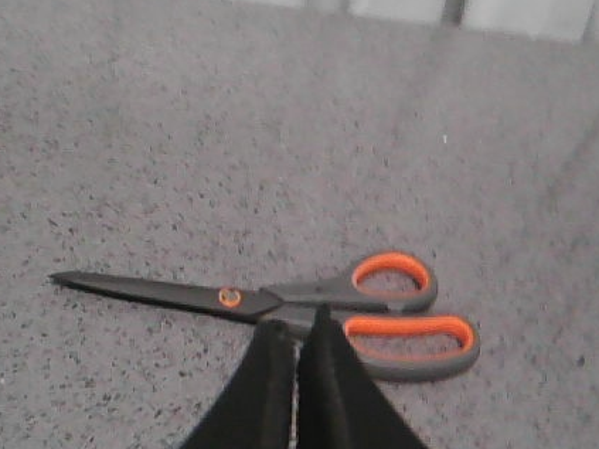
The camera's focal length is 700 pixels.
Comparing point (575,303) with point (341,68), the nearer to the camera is point (575,303).
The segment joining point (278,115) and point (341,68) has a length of 9.8 cm.
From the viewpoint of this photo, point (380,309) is 34.7 cm away.
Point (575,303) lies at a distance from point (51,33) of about 38.5 cm.
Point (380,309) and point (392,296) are 1.0 cm apart.
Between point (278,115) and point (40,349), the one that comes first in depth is point (40,349).
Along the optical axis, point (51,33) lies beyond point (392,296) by 13.7 cm.
